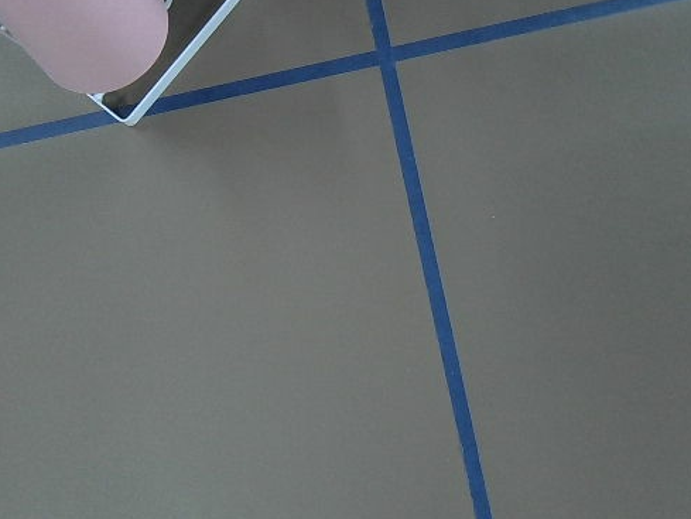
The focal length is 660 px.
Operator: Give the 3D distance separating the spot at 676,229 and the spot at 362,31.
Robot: 0.245 m
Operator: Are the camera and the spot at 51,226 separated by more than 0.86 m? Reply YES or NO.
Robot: NO
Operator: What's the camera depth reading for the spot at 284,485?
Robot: 0.444 m
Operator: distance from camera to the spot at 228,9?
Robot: 0.439 m
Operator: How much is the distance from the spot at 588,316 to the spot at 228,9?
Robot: 0.316 m
